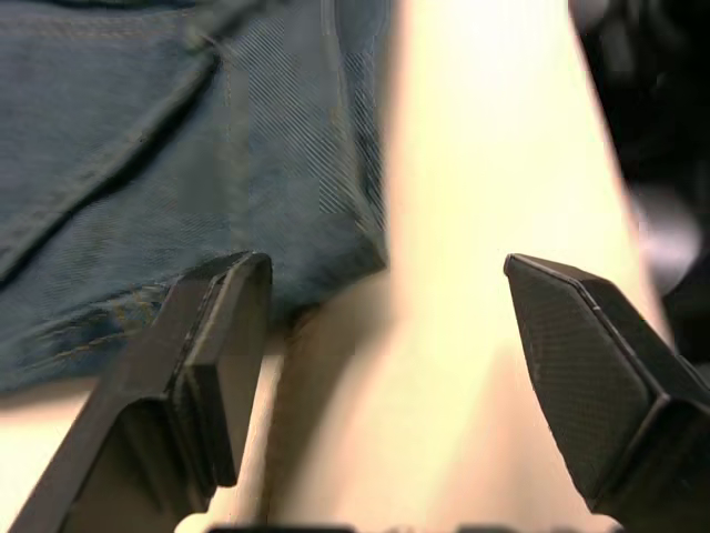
The estimated depth of pixel column 594, row 133 from the camera is 16.5 centimetres.
The estimated depth of pixel column 582, row 104 from the camera is 17.1 centimetres.
The estimated depth of pixel column 383, row 395 from the camera is 12.6 centimetres.
The estimated depth of pixel column 232, row 423 from the camera is 6.5 centimetres.
The estimated depth of pixel column 281, row 409 from the camera is 12.3 centimetres.
